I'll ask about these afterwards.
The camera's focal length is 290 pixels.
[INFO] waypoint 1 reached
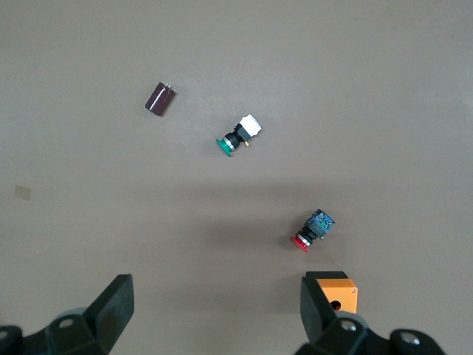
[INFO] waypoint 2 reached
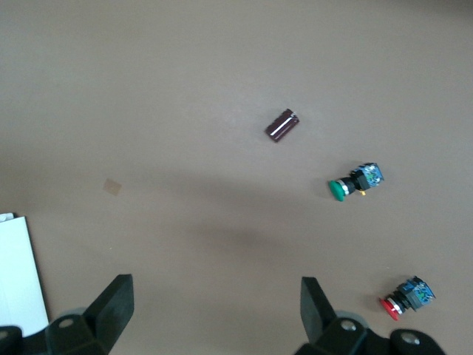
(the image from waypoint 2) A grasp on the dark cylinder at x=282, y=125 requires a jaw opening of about thirty millimetres.
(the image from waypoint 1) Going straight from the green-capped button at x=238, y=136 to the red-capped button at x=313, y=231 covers two hundred seventeen millimetres.
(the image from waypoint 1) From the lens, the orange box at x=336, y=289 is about four hundred ninety-six millimetres away.
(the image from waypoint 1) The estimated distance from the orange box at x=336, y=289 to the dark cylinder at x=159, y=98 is four hundred forty-nine millimetres.
